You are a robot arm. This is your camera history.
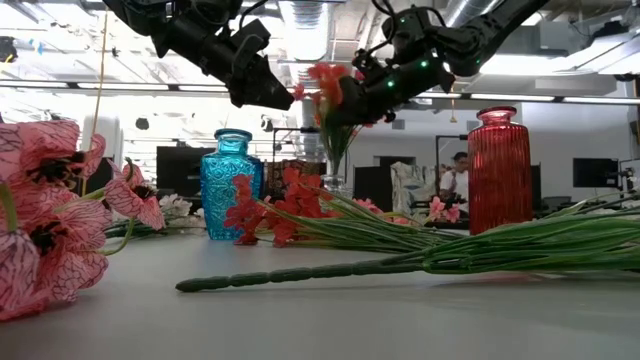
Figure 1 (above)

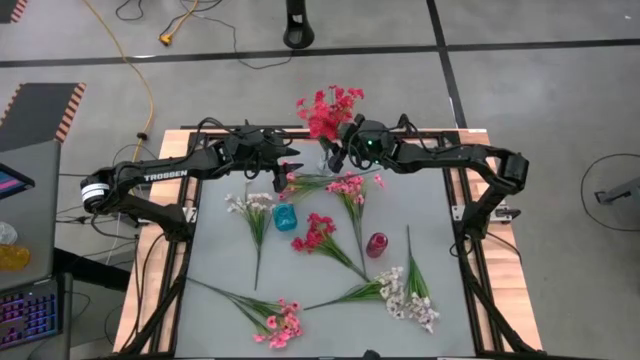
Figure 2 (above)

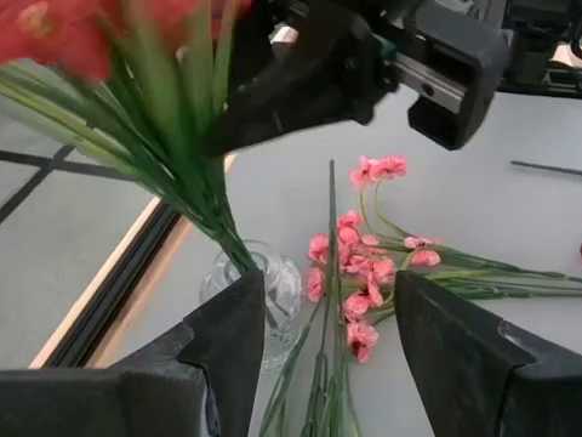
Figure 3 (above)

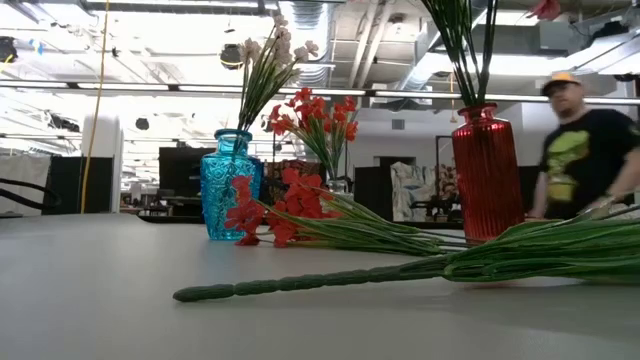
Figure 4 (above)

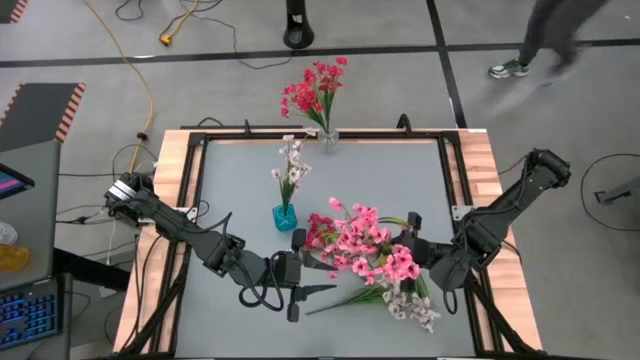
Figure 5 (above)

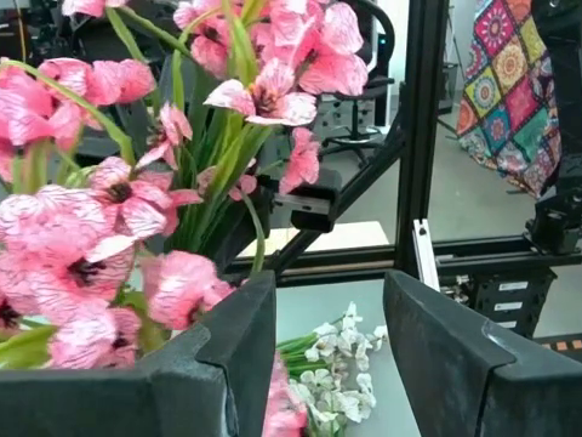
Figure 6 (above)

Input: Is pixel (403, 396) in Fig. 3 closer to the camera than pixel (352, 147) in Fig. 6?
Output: yes
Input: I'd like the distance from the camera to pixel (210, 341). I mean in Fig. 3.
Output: 2.6 inches
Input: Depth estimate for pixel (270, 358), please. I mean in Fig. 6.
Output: 3.7 inches
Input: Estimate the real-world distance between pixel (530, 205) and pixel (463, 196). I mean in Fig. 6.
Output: 16.3 inches
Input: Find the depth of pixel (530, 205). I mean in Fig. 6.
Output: 100.3 inches
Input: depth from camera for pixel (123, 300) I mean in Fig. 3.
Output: 13.7 inches
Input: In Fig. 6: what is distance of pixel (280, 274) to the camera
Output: 24.2 inches
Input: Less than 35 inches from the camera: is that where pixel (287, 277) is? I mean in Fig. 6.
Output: yes
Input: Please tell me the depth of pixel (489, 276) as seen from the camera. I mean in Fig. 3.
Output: 13.5 inches
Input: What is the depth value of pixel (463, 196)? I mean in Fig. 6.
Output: 107.7 inches
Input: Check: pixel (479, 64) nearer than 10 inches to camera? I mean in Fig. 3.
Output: yes
